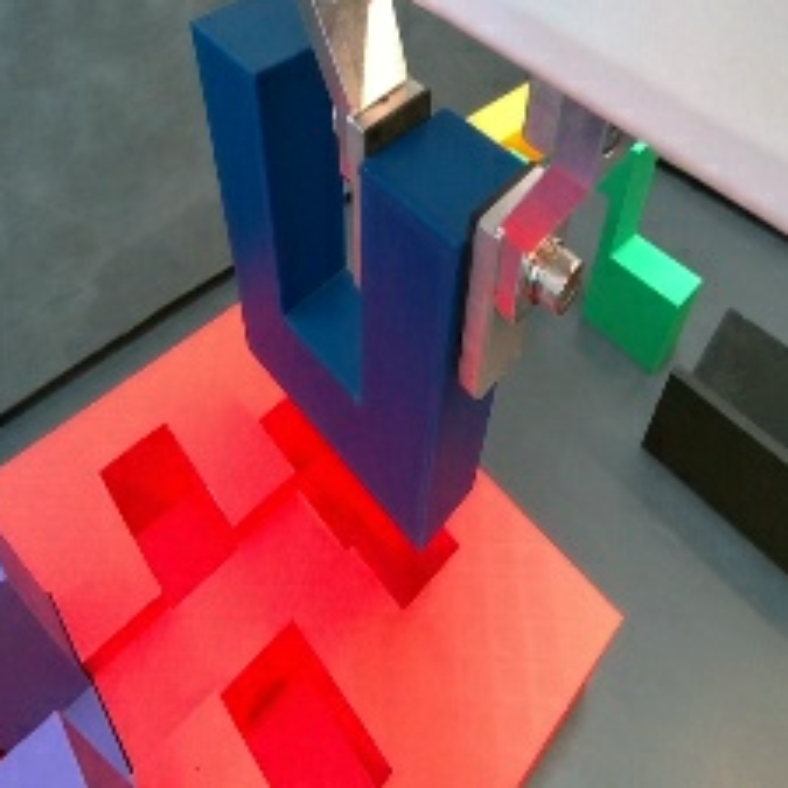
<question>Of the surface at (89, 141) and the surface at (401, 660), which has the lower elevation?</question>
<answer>the surface at (401, 660)</answer>
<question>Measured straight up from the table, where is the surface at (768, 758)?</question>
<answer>approximately 0.000 m</answer>
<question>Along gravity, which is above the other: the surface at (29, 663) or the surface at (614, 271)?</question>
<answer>the surface at (29, 663)</answer>
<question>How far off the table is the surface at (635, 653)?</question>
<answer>approximately 0.000 m</answer>
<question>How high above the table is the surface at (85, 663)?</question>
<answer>approximately 0.051 m</answer>
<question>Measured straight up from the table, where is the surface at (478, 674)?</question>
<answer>approximately 0.053 m</answer>
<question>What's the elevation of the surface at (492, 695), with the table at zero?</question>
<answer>approximately 0.053 m</answer>
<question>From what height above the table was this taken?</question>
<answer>approximately 0.258 m</answer>
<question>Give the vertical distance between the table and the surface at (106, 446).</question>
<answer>approximately 0.053 m</answer>
